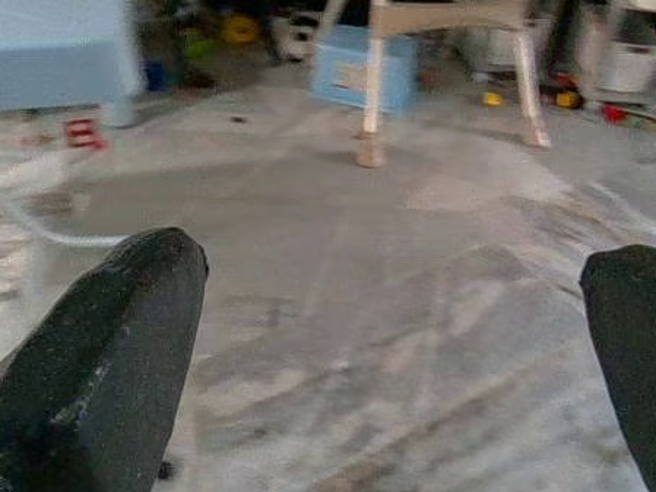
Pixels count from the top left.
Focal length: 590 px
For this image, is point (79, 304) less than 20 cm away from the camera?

yes

